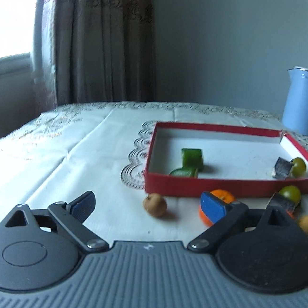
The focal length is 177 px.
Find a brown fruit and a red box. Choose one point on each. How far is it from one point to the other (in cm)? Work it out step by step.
Brown fruit: pixel (155, 205), depth: about 18.2 cm
Red box: pixel (231, 186), depth: about 19.7 cm
Difference across the image: about 9.6 cm
Depth difference = 19.7 - 18.2 = 1.5 cm
Straight-line distance = sqrt(difference across the image^2 + depth difference^2) = sqrt(9.6^2 + 1.5^2) = 9.7 cm
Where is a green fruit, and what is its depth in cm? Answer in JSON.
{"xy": [298, 164], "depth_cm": 22.7}
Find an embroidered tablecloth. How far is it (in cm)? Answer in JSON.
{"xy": [58, 154], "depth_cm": 31.7}
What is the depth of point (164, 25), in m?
1.103
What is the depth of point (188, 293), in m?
0.037
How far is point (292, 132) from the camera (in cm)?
43.2
